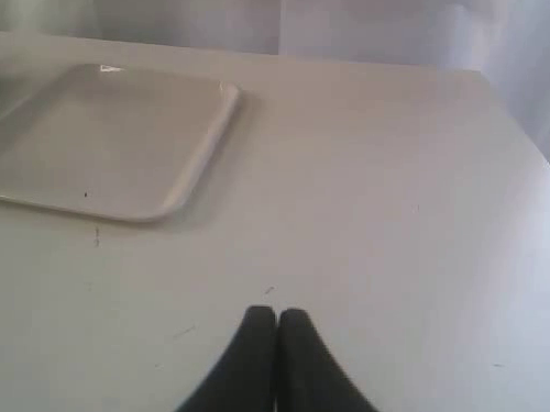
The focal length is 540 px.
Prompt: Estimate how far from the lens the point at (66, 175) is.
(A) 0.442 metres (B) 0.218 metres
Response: A

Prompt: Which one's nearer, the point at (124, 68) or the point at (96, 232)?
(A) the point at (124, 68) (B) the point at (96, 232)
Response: B

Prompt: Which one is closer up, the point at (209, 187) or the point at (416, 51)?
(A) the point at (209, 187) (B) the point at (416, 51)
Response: A

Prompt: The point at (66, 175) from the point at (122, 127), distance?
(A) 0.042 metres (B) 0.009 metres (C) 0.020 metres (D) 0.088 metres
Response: D

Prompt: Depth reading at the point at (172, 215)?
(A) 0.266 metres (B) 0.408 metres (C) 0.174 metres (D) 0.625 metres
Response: B

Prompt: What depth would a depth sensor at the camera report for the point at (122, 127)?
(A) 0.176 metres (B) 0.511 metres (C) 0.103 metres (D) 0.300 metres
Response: B

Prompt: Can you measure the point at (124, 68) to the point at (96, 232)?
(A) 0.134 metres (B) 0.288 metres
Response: B

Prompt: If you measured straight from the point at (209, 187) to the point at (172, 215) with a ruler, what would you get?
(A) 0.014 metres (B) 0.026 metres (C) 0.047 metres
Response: C

